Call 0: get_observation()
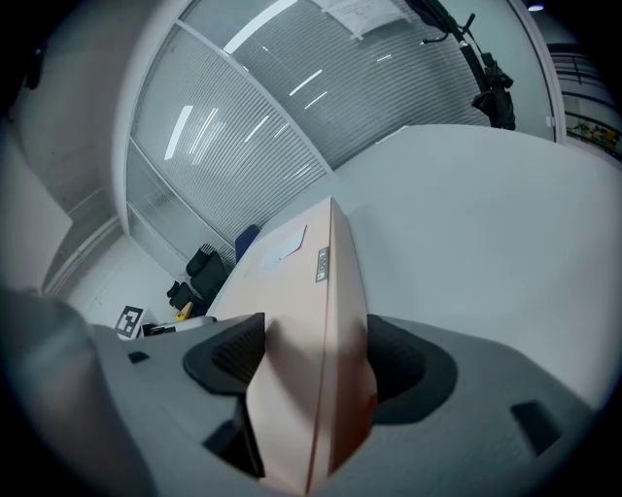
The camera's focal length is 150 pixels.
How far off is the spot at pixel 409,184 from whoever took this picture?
21.9 cm

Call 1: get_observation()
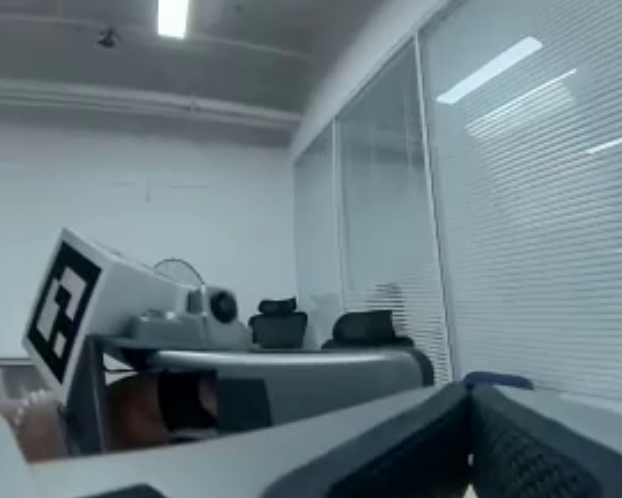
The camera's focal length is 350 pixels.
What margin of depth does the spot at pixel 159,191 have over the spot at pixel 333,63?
88.9 cm

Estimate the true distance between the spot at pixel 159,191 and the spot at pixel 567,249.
342.0 cm

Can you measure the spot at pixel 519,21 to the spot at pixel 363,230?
141.2 cm

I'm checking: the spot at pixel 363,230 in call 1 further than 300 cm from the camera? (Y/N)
N

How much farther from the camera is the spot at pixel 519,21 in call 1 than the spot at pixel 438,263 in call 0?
79.2 cm

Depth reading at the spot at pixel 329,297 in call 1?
265.6 cm

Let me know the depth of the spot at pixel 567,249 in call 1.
80.1 cm

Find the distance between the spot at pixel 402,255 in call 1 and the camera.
167.2 cm

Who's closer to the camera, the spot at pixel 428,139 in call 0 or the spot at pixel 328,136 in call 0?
The spot at pixel 428,139 in call 0

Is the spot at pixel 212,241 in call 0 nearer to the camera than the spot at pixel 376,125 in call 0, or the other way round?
The spot at pixel 376,125 in call 0

